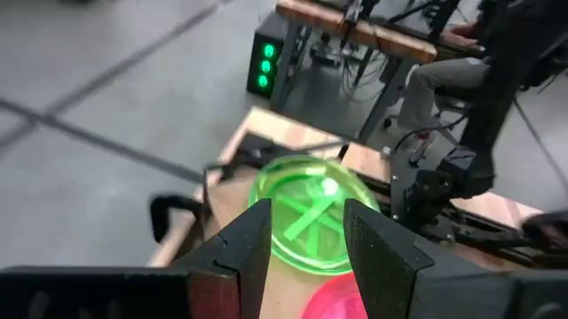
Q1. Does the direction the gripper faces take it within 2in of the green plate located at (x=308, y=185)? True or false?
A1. False

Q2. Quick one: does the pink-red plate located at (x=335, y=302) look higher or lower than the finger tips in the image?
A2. Lower

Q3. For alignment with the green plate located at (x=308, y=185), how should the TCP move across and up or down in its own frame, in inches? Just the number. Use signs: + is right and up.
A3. (0.6, -3.6)

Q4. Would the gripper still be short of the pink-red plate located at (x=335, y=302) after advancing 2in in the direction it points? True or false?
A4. True

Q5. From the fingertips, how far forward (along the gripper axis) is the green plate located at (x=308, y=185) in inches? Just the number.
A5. 8.7

